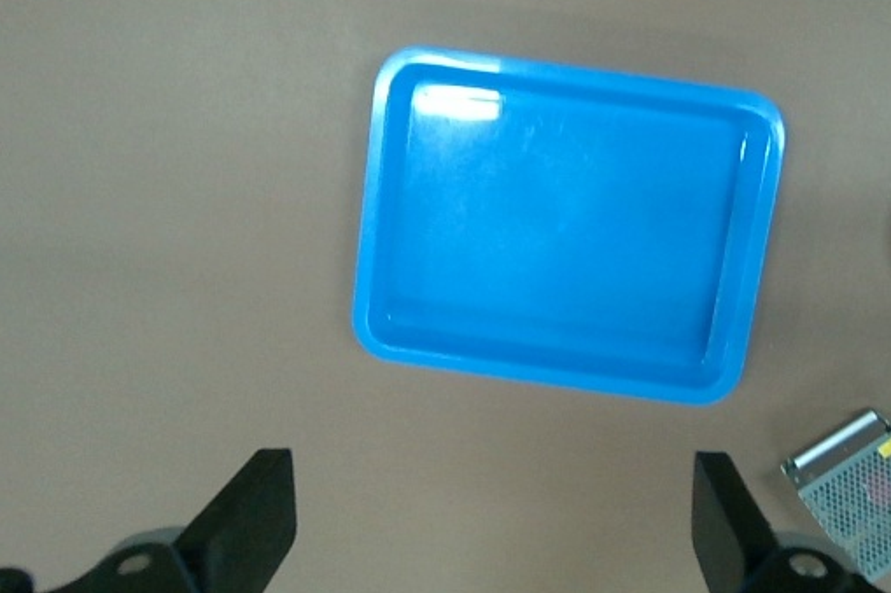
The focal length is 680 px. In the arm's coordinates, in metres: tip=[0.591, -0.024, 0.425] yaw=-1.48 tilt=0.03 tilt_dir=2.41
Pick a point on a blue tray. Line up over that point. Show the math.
Blue tray: pixel (562, 230)
Where the gripper would land: (536, 250)
Error right in the image: about 0.023 m
Error up in the image: about 0.018 m
Image right, in the arm's axes = (cos(yaw), sin(yaw)) = (cos(-1.48), sin(-1.48)) = (0.091, -0.996)
Image up, in the arm's axes = (-sin(yaw), cos(yaw)) = (0.996, 0.091)
Move = error right * image right + error up * image up = 0.023 * (0.091, -0.996) + 0.018 * (0.996, 0.091) = (0.020, -0.021) m
Target = tip + move = (0.591, -0.024) + (0.020, -0.021) = (0.611, -0.045) m
Distance to move = sqrt(0.020^2 + (-0.021)^2) = 0.029 m
Already lined up (within 0.02 m)? 0.029 >= 0.02, so no
